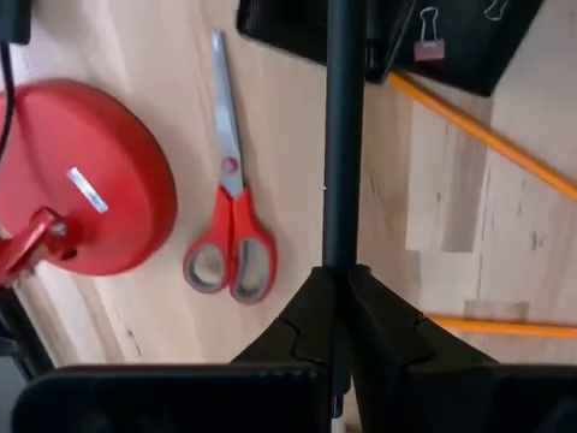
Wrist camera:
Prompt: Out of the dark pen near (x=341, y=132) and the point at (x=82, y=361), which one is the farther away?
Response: the point at (x=82, y=361)

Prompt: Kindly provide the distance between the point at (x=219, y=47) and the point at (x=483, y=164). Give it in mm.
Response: Roughly 167 millimetres in a straight line.

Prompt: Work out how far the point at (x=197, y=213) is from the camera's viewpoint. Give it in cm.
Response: That's 28.5 centimetres.

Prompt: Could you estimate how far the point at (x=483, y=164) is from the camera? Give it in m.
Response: About 0.220 metres from the camera.

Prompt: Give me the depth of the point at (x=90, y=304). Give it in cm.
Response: I'd estimate 35.9 centimetres.

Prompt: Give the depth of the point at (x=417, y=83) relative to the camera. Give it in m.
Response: It's roughly 0.210 metres from the lens.

